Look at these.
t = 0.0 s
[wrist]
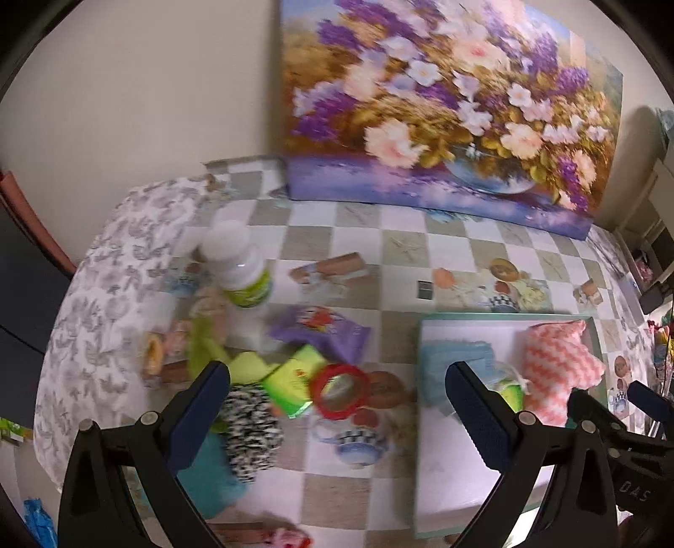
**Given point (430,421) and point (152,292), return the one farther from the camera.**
Point (152,292) is deeper.

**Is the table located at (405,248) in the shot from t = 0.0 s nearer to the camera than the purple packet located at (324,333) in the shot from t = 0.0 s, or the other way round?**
The purple packet, I think.

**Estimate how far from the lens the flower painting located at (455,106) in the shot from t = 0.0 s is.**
25.4 centimetres or so.

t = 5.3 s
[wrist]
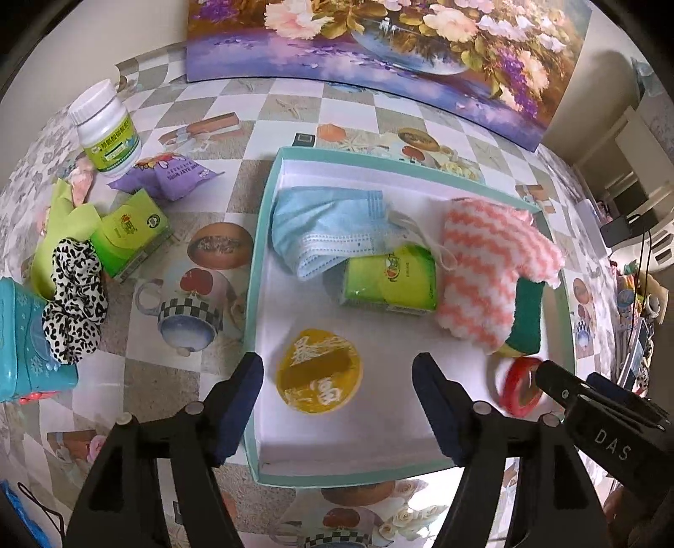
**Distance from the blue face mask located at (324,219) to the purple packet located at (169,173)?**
Close to 12.5 centimetres.

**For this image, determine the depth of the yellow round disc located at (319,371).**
14.3 centimetres or so.

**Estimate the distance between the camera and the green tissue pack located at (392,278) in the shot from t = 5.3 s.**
Around 16.1 centimetres.

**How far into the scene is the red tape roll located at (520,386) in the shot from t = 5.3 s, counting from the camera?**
Looks like 15.9 centimetres.

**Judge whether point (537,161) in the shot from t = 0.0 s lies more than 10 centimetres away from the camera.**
yes

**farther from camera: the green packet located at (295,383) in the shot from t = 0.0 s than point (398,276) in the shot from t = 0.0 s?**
no

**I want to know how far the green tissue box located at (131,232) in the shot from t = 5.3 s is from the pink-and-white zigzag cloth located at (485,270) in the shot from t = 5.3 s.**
Looks like 25.1 centimetres.

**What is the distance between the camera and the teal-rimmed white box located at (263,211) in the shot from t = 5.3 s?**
Its depth is about 15.9 centimetres.

